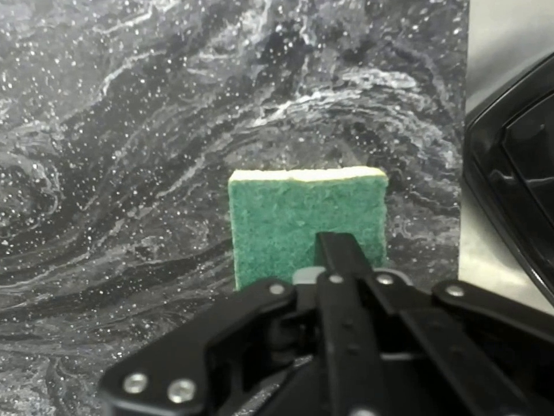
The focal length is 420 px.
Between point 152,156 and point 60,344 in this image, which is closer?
point 152,156

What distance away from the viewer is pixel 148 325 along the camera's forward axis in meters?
0.24

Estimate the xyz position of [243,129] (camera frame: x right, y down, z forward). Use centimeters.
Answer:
(-1.6, -3.6, 19.4)

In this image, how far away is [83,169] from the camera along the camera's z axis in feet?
0.67

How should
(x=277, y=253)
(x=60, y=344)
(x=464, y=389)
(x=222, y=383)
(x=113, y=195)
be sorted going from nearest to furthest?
(x=464, y=389) → (x=222, y=383) → (x=277, y=253) → (x=113, y=195) → (x=60, y=344)

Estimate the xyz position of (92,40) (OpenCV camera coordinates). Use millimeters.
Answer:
(-80, -73, 181)

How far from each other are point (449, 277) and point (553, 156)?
0.18 meters

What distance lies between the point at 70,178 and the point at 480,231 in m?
0.30

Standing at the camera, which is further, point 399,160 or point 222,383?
point 399,160

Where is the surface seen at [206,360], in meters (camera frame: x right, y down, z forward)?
(-0.015, 0.033, 0.092)

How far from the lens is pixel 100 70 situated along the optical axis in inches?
7.30

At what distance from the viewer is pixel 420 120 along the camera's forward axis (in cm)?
19.1

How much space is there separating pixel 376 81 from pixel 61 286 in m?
0.19

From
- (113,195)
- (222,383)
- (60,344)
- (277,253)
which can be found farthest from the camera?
(60,344)

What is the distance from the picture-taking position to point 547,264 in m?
0.36

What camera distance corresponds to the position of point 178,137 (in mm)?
196

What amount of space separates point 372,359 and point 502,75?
12.03 inches

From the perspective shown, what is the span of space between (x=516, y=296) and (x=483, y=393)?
33.5cm

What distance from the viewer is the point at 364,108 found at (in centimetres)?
19.0

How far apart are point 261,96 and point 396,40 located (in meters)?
0.06

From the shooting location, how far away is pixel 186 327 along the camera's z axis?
102 mm

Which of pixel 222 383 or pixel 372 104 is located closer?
pixel 222 383

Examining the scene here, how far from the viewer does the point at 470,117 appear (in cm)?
33.0
